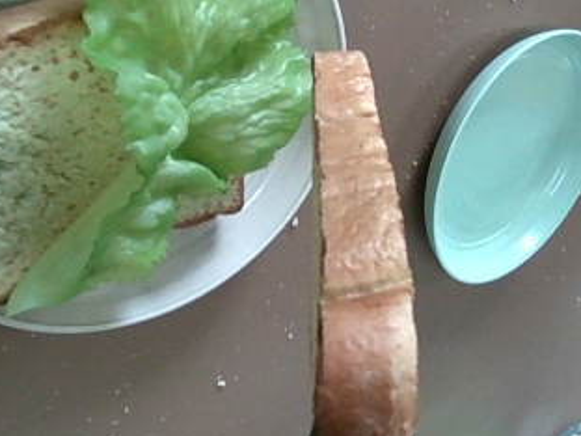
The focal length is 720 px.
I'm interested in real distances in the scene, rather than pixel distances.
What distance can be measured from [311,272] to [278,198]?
83mm

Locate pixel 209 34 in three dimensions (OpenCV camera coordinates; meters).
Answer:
(-0.032, -0.075, 0.297)

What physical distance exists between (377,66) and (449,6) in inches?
2.50

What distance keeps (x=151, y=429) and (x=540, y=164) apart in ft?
1.134

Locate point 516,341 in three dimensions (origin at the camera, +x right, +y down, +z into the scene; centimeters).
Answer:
(22.5, 12.4, 70.2)

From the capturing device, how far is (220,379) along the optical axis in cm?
45.0

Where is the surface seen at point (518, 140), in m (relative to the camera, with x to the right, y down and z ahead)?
(0.172, -0.058, 0.525)

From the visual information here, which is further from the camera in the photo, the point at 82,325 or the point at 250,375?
the point at 250,375

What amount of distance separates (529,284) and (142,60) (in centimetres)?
48.8

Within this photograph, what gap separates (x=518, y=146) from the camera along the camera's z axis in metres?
0.529

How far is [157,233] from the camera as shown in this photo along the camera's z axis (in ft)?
1.012

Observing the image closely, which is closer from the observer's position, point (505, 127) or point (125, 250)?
point (125, 250)

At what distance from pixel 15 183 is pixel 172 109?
6.1 centimetres

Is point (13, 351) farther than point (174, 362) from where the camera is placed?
No

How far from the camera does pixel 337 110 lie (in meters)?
0.169

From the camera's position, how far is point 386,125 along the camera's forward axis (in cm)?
43.7

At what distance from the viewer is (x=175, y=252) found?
36.8 cm

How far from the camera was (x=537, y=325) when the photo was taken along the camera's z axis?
71.4cm

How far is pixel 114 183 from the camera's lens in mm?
301

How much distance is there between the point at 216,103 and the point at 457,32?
19.8 centimetres

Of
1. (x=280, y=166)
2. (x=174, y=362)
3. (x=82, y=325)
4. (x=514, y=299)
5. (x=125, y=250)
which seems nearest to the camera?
(x=125, y=250)

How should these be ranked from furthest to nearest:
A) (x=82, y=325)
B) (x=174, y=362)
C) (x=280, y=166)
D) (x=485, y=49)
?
1. (x=485, y=49)
2. (x=174, y=362)
3. (x=280, y=166)
4. (x=82, y=325)

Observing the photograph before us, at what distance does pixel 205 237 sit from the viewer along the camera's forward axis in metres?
0.375
